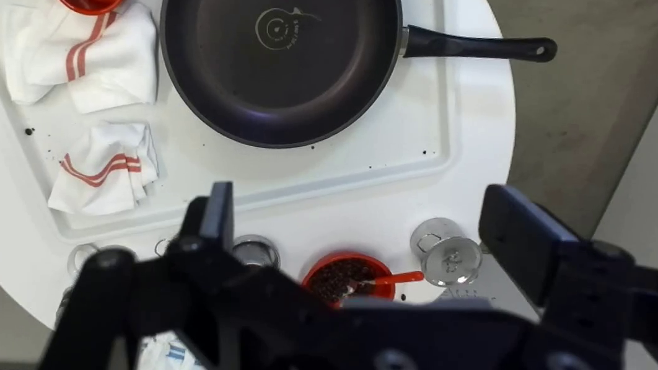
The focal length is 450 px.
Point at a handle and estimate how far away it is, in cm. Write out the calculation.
Position in the image: (430, 43)
Opposite edges: (407, 41), (557, 47)
Apparent size = √((557 − 407)² + (47 − 41)²) = 150 px
Actual size ≈ 18.5 cm
Distance = focal length × actual size / apparent size = 450 × 18.5 / 150 = 55.5 cm
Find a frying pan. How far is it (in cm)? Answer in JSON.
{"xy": [284, 34], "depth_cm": 63.5}
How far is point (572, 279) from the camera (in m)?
0.097
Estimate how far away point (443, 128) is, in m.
0.713
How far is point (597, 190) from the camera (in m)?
1.715
